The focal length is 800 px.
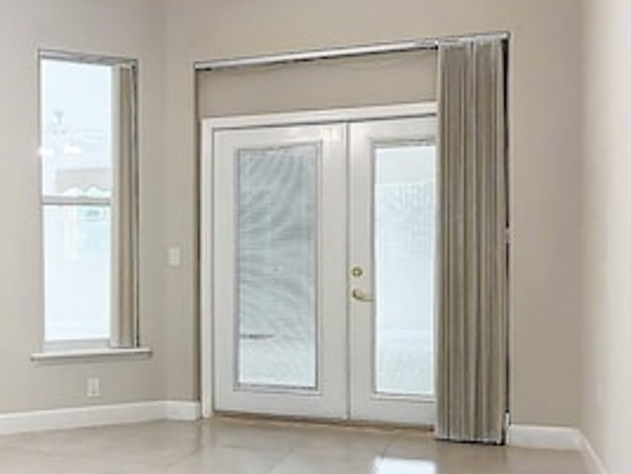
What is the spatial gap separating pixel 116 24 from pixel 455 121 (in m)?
2.28

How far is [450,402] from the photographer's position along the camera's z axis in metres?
4.98

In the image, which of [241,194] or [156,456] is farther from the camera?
[241,194]

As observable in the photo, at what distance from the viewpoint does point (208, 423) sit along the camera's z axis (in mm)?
5306

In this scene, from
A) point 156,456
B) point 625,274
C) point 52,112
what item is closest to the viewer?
point 625,274

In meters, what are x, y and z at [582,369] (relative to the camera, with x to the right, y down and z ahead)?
(1.45, 0.75, 4.77)

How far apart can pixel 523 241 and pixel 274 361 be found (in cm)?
175

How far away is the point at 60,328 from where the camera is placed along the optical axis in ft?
16.8

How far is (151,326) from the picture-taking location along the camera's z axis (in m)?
5.37

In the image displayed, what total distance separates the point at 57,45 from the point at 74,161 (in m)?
0.75

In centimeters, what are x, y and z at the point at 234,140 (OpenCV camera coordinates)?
(-58, -66, 552)

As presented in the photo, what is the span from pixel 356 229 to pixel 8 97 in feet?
7.84

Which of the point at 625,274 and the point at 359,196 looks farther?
the point at 359,196

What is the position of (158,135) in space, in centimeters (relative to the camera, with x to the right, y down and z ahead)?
(-109, -69, 544)

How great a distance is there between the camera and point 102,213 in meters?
5.28

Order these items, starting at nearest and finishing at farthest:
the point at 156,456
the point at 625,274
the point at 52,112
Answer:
1. the point at 625,274
2. the point at 156,456
3. the point at 52,112

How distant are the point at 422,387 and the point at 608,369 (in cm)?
162

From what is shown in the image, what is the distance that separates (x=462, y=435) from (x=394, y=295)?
95 cm

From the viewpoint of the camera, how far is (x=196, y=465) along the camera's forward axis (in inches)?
165

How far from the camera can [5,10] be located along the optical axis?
192 inches

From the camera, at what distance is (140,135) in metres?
5.36

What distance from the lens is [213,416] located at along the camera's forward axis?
546 centimetres
